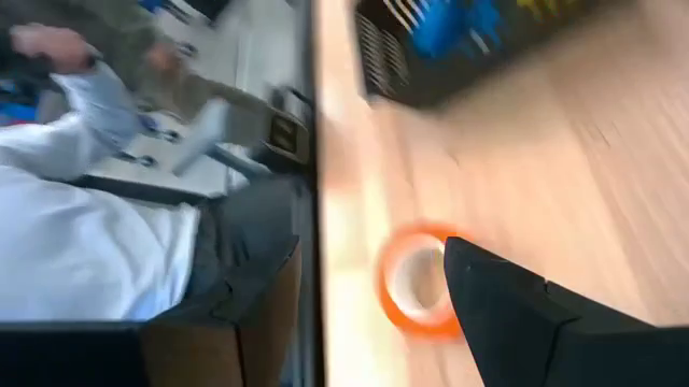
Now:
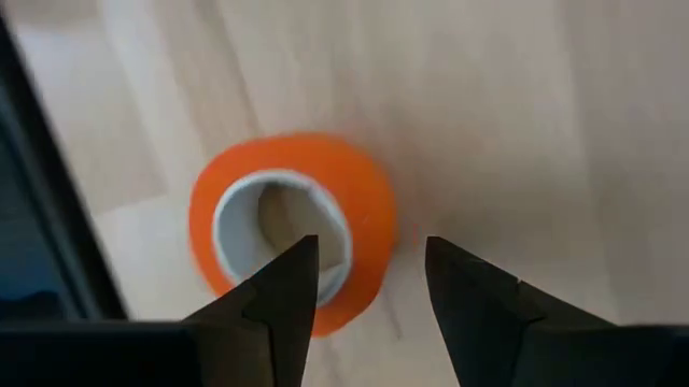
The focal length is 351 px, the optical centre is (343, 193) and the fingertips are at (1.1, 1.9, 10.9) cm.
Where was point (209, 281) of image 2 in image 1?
[383, 308]
